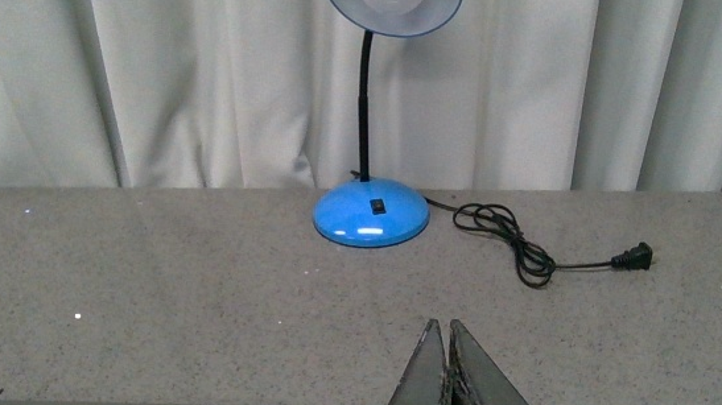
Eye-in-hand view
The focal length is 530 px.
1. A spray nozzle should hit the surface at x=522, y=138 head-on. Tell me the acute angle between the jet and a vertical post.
approx. 88 degrees
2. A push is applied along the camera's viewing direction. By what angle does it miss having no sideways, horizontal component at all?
approx. 61 degrees
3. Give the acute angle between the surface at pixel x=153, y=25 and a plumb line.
approx. 2 degrees
